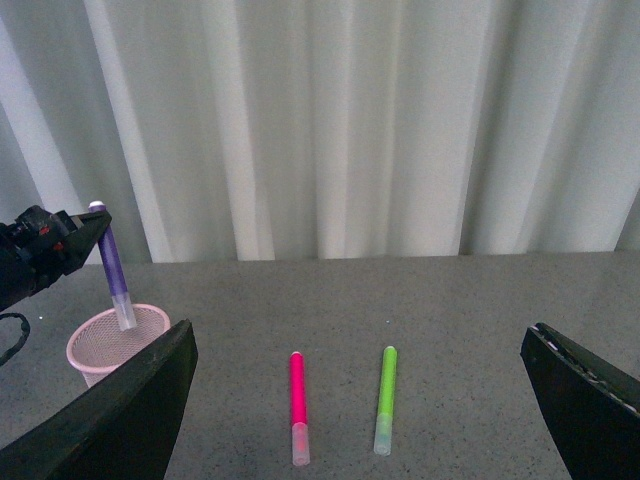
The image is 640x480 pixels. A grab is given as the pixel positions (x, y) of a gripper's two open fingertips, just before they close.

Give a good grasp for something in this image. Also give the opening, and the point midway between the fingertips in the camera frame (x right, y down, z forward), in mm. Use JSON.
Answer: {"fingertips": [[370, 390], [403, 396]], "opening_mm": 36, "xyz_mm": [72, 160, 428]}

